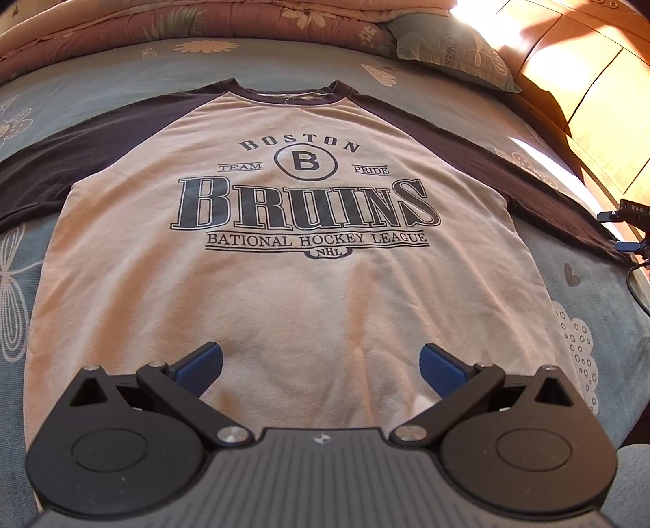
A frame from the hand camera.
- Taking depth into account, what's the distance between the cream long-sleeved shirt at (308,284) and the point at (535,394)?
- 15.2 cm.
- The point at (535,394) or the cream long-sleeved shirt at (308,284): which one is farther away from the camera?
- The cream long-sleeved shirt at (308,284).
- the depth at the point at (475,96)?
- 66.3 cm.
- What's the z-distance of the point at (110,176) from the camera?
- 21.6 cm.
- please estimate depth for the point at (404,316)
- 20.0 cm.
